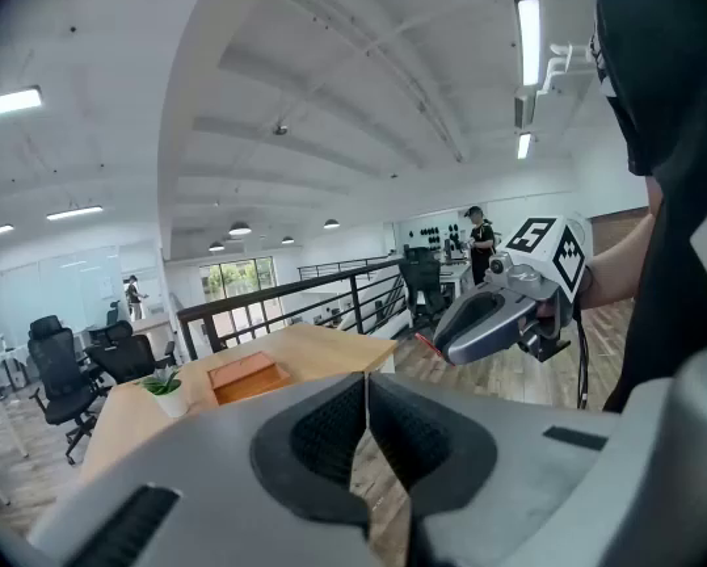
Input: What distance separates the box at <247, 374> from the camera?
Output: around 64.0 centimetres
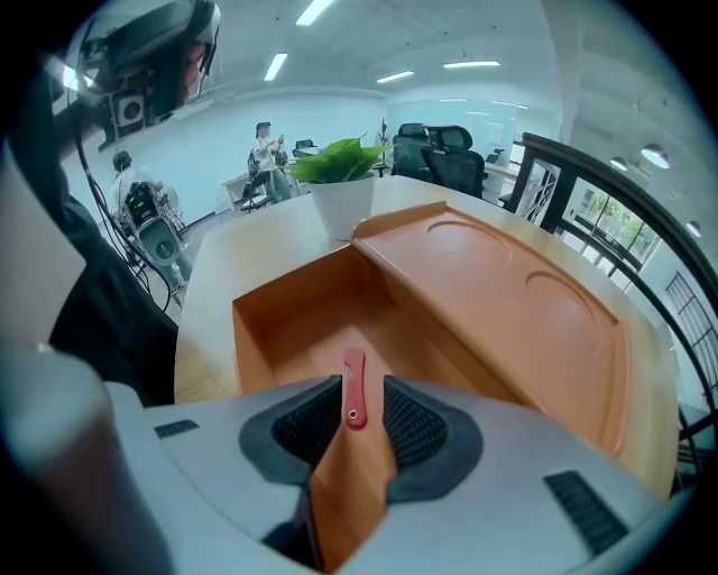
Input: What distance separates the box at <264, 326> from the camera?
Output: around 15.9 centimetres
